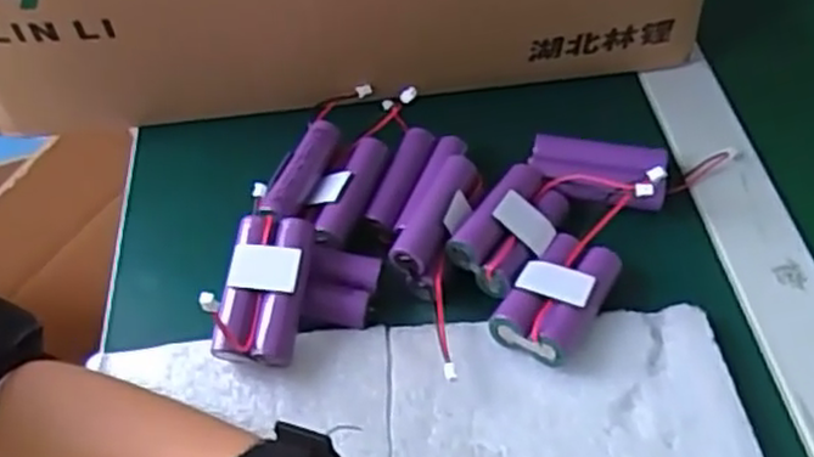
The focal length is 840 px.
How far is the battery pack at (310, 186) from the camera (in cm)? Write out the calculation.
Edges: (375, 137), (322, 241)
Real size ≈ 6.0 cm
Size in the image = √((375 - 322)² + (241 - 137)²) = 117 px
Depth = focal length × real size / size in the image = 840 × 6.0 / 117 = 43.1 cm
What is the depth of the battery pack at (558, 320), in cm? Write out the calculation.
Edges: (600, 245), (527, 353)
Real size ≈ 5.8 cm
Size in the image = √((600 - 527)² + (353 - 245)²) = 130 px
Depth = focal length × real size / size in the image = 840 × 5.8 / 130 = 37.5 cm
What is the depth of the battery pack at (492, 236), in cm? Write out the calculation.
Edges: (539, 171), (458, 268)
Real size ≈ 6.1 cm
Size in the image = √((539 - 458)² + (268 - 171)²) = 126 px
Depth = focal length × real size / size in the image = 840 × 6.1 / 126 = 40.7 cm
